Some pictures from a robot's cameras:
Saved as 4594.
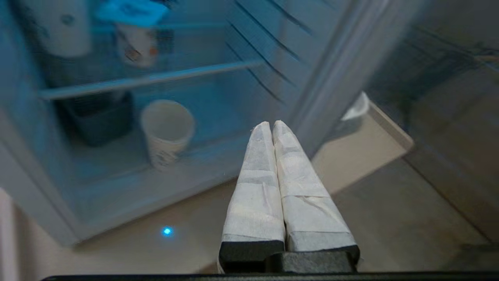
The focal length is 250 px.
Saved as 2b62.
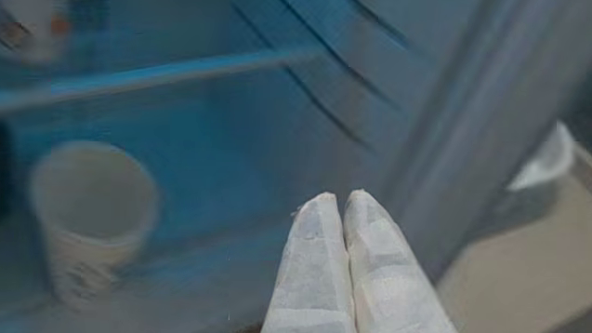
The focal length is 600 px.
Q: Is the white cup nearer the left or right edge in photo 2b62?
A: Left.
